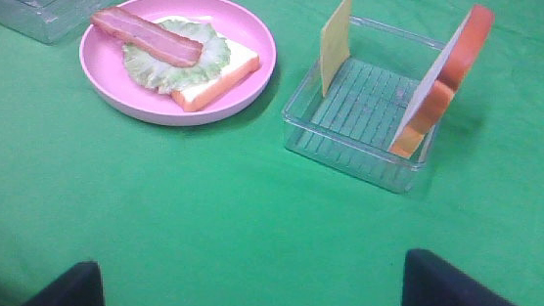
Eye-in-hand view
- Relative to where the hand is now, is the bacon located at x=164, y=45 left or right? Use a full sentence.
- Measured against the claw, the bacon located at x=164, y=45 lies left.
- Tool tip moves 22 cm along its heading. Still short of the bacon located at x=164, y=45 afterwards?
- Yes
